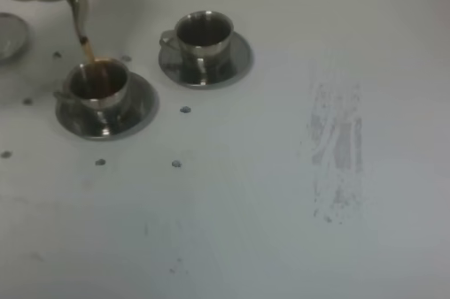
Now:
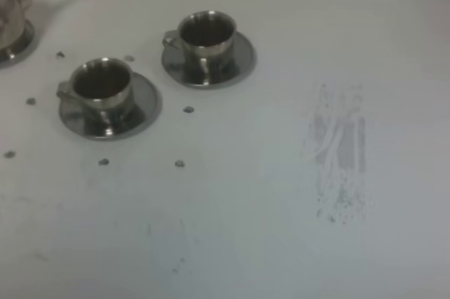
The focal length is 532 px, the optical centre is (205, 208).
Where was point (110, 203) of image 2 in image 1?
[107, 204]
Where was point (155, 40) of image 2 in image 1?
[152, 40]
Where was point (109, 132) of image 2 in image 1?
[106, 132]
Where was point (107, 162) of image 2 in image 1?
[104, 162]
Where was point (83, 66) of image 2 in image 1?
[80, 66]
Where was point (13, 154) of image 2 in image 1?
[10, 154]
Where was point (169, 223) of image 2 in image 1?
[166, 223]
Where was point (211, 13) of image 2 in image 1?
[208, 13]
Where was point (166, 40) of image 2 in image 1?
[163, 40]
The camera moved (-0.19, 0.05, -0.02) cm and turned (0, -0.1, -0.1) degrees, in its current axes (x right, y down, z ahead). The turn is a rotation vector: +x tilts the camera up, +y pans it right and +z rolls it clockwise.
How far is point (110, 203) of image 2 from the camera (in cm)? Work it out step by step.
Match in image 1: (107, 204)
Lens distortion: small
With the camera's turn undone = (107, 204) rotated by (0, 0.1, 0.1) degrees = (108, 204)
Disparity in x = 108 - 110 = -2 px, too small to triangulate
Depth by eye ≈ 46.2 cm
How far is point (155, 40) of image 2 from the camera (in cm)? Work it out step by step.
Match in image 1: (152, 40)
Lens distortion: small
With the camera's turn undone = (152, 40) rotated by (0, 0.1, 0.1) degrees = (153, 40)
Disparity in x = 153 - 155 = -2 px, too small to triangulate
Depth by eye ≈ 60.0 cm
